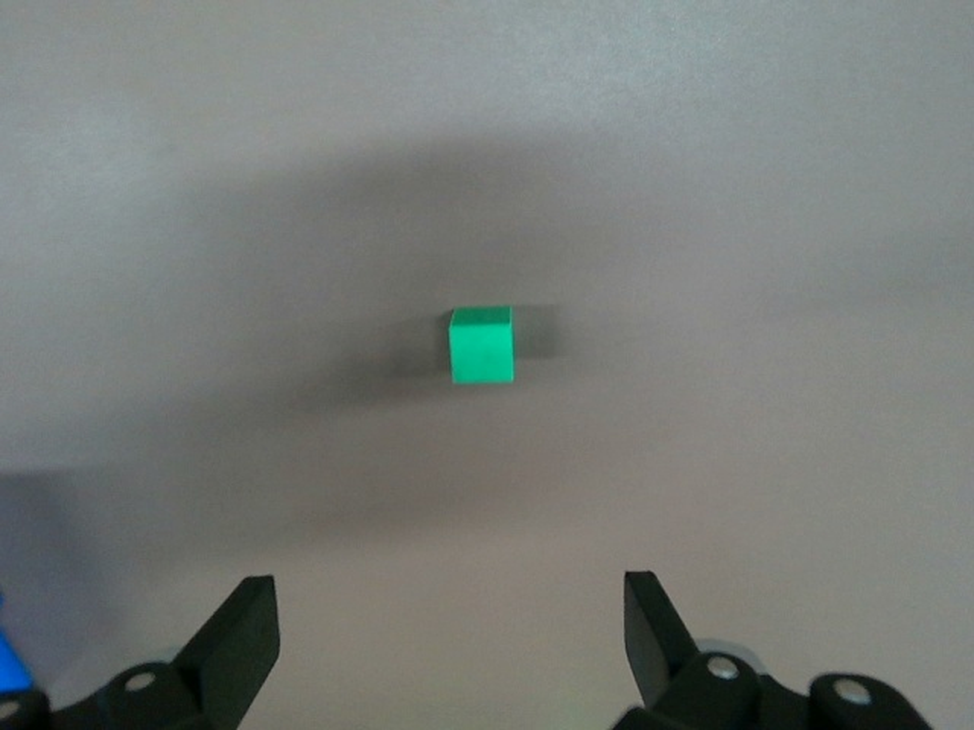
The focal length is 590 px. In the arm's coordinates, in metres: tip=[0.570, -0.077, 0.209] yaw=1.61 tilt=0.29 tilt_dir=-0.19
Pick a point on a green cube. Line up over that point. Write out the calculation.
Green cube: at (481, 330)
Spot straight below the gripper: (490, 341)
Offset right in the image ≈ -0.006 m
Offset up in the image ≈ 0.006 m
Image right, in the arm's axes = (cos(yaw), sin(yaw)) = (cos(1.61), sin(1.61)) = (-0.039, 0.999)
Image up, in the arm's axes = (-sin(yaw), cos(yaw)) = (-0.999, -0.039)
Move = offset right · image right + offset up · image up = -0.006 · (-0.039, 0.999) + 0.006 · (-0.999, -0.039) = (-0.006, -0.006) m
Target = tip + move = (0.570, -0.077) + (-0.006, -0.006) = (0.564, -0.083) m
Distance to move = √((-0.006)² + (-0.006)²) = 0.008 m
Lined up to begin with (within 0.02 m)? 0.008 < 0.02, so yes
